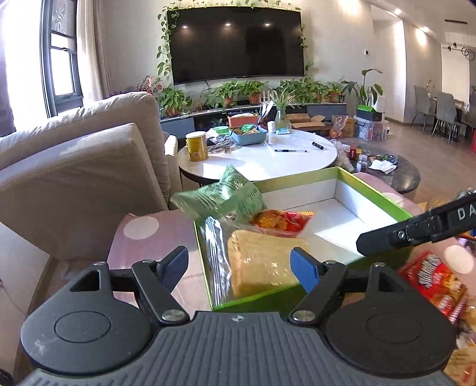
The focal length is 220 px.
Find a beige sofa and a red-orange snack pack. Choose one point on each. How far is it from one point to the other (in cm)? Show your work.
Beige sofa: pixel (77, 166), depth: about 37.0 cm
Red-orange snack pack: pixel (280, 221), depth: about 28.9 cm
Difference across the image: about 39.7 cm
Depth difference = 37.0 - 28.9 = 8.1 cm
Straight-line distance = sqrt(difference across the image^2 + depth difference^2) = sqrt(39.7^2 + 8.1^2) = 40.5 cm
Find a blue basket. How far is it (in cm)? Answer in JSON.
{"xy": [248, 137], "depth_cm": 105.4}
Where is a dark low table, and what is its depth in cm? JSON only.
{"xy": [395, 172], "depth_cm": 89.2}
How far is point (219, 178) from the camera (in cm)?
78.2
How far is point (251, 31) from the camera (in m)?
2.02
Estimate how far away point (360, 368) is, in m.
0.04
